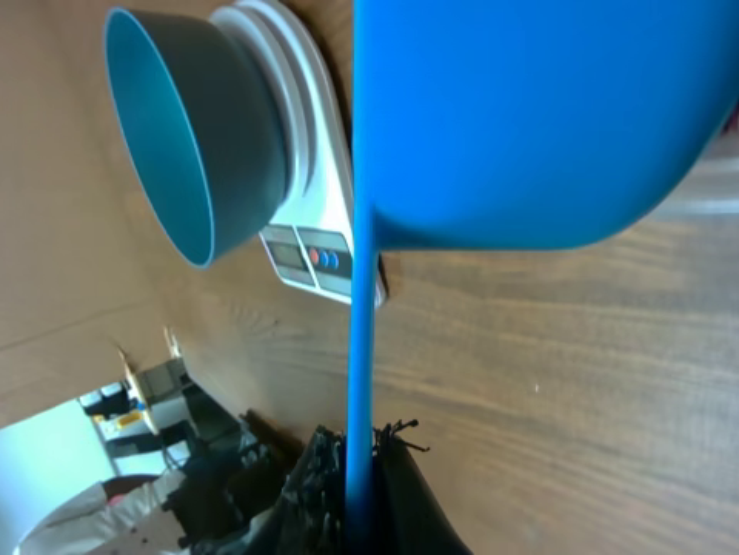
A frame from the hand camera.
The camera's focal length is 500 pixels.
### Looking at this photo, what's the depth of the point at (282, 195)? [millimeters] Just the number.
332

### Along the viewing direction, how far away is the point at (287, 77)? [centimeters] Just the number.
29.8

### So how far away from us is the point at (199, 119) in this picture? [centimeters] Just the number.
26.0

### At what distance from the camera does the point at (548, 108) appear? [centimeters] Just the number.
6.7

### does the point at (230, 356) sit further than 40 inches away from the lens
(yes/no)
No.

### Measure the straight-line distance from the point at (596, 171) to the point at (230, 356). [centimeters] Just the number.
75.6

